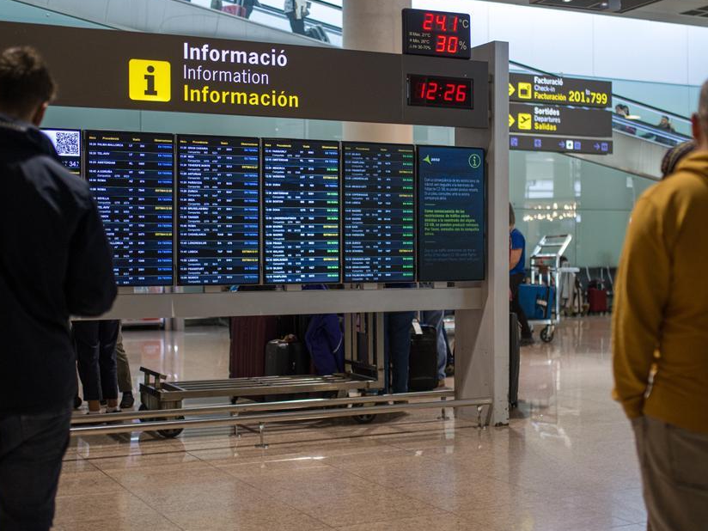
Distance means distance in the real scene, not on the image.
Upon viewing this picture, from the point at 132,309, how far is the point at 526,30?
15329 millimetres

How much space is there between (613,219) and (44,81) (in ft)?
64.9

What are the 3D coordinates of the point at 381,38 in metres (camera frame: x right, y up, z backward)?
(0.34, 2.88, -12.60)

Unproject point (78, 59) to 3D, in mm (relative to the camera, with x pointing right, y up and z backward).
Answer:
(-1692, 1265, -6065)

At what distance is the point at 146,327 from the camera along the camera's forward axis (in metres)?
17.3

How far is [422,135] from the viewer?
1925cm

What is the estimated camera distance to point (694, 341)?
236 cm

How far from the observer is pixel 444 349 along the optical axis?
9.90m

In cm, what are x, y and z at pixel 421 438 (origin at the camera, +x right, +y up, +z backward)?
(47, -120, -688)

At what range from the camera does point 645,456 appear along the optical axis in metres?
2.50

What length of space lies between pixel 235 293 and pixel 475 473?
2.02 metres

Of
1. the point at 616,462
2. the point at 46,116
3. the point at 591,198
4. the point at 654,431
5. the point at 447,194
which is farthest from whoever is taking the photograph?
the point at 591,198

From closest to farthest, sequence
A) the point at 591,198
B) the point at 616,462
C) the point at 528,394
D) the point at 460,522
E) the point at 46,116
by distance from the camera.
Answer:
the point at 460,522 → the point at 616,462 → the point at 528,394 → the point at 46,116 → the point at 591,198

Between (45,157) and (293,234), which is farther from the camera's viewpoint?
(293,234)

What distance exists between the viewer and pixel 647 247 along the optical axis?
2.37m

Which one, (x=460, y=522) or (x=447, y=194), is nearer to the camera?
(x=460, y=522)

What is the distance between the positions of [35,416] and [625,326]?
1466 mm

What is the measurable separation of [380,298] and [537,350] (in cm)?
621

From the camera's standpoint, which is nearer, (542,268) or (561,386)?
(561,386)

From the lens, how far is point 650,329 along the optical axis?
7.86 feet

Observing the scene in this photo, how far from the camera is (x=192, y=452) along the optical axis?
21.0 ft

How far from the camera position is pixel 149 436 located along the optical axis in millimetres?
7019

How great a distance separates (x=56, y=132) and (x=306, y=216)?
1.76 metres
